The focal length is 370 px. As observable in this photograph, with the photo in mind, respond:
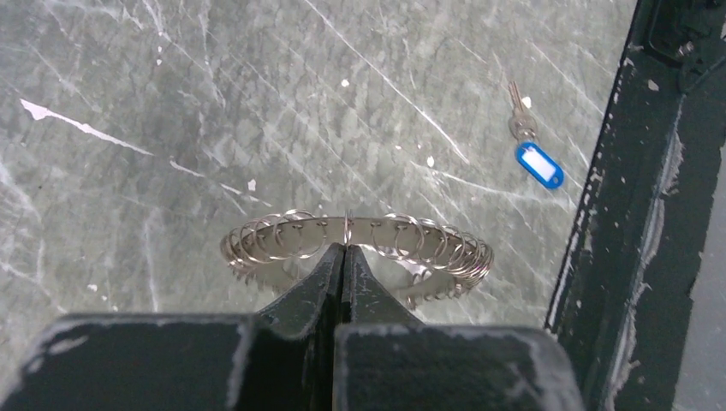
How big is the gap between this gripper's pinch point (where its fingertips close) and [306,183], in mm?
146

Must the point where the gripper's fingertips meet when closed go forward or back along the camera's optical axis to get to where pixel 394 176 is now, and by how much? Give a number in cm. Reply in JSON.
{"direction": "forward", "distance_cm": 14.7}

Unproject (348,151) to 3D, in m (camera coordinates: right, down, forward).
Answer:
(-0.010, -0.044, 0.294)

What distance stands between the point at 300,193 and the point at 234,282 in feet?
0.268

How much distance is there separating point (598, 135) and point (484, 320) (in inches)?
7.81

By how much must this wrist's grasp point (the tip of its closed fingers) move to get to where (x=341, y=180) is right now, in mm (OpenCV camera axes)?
(-10, -39, 140)

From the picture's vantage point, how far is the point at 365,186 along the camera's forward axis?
0.956ft

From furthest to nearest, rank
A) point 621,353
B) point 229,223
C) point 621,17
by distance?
1. point 621,17
2. point 621,353
3. point 229,223

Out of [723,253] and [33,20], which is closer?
[33,20]

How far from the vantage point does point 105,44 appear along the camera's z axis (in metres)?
0.281

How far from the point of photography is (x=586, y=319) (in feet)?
0.975

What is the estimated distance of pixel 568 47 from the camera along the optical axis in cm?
33.8

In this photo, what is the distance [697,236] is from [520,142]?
0.582 feet

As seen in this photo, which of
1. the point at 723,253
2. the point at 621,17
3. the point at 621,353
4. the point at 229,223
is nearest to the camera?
the point at 229,223

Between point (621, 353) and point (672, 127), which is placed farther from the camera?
point (672, 127)

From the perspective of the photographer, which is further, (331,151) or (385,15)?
(385,15)

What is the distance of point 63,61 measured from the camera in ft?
0.902

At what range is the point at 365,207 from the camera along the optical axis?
0.948ft

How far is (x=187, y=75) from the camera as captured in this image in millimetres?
286

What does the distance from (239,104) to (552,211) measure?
271 mm

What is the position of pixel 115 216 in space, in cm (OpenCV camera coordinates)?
(-17.7, 0.6, 26.3)

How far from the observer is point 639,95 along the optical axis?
33.9cm

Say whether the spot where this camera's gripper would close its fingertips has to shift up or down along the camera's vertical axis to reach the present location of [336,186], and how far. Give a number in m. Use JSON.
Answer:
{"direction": "up", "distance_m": 0.034}

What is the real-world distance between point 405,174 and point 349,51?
0.113m

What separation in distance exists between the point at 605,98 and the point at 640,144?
5.2cm

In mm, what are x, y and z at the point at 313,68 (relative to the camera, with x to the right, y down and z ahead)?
(-39, -114, 301)

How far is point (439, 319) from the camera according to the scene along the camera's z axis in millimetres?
283
